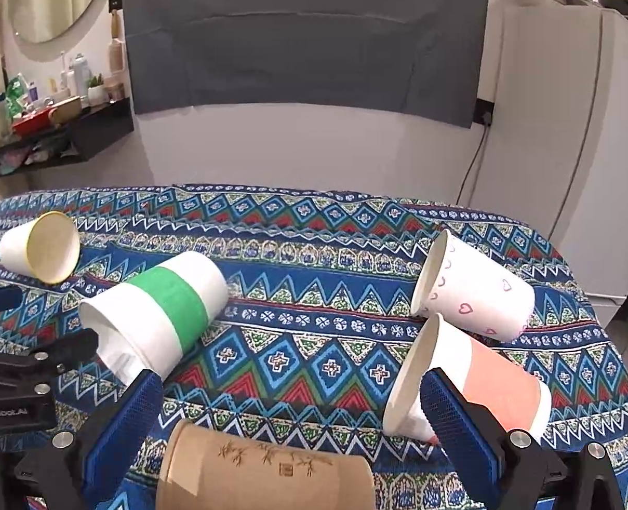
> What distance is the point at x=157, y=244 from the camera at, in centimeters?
about 31.4 cm
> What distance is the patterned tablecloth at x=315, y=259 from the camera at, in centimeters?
about 30.7 cm
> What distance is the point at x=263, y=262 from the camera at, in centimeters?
about 30.0 cm
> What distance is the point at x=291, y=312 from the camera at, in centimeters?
about 25.2 cm
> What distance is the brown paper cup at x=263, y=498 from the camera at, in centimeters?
about 9.4 cm
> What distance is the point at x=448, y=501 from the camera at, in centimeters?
about 13.5 cm
